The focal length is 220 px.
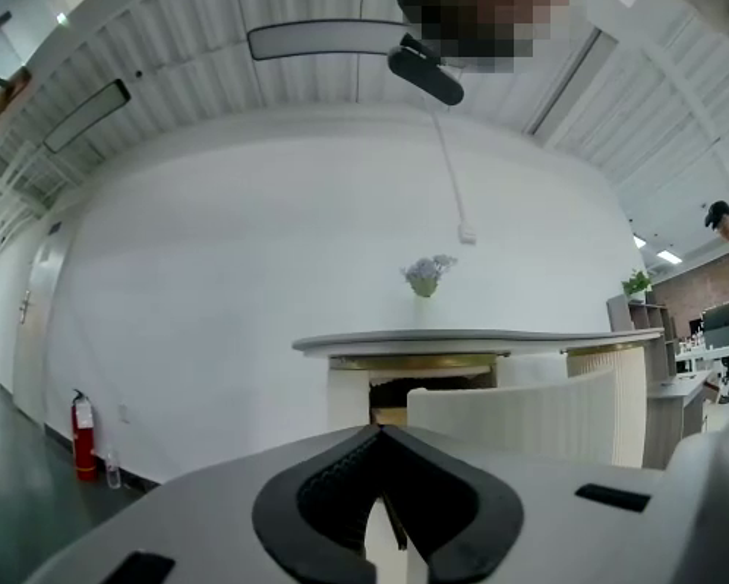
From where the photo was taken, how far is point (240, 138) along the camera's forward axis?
1302 mm

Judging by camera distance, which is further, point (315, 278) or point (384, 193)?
point (384, 193)

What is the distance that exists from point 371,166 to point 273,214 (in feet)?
1.978

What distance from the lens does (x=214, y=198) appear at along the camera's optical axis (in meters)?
1.106

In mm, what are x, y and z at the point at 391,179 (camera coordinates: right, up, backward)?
(142, 624, -1154)

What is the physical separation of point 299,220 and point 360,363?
89.5 centimetres

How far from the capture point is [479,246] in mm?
1025

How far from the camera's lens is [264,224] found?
1037 millimetres

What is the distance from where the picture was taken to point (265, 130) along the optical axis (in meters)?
1.321

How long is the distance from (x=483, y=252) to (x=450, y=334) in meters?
0.937

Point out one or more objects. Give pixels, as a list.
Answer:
- fire extinguisher [84,432]

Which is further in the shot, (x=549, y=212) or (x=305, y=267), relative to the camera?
(x=549, y=212)

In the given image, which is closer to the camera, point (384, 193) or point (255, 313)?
point (255, 313)

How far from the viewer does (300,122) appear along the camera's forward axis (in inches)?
53.21

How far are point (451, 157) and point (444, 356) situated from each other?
4.678ft

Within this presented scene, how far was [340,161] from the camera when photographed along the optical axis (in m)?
1.197

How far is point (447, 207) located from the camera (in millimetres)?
1102

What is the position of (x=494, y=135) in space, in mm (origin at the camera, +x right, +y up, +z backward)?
(996, 1276, -1413)
